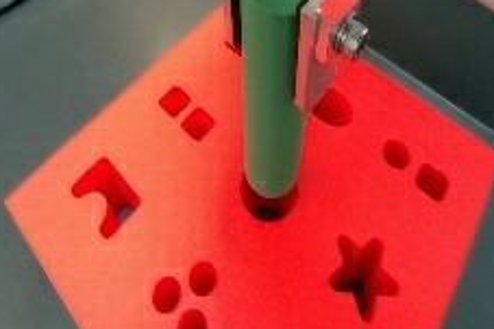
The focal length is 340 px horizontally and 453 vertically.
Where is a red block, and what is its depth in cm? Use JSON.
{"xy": [140, 225], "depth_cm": 19.9}
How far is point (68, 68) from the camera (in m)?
0.334
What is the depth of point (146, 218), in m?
0.201
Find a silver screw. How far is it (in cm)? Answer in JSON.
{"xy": [351, 38], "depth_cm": 10.7}
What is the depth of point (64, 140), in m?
0.292
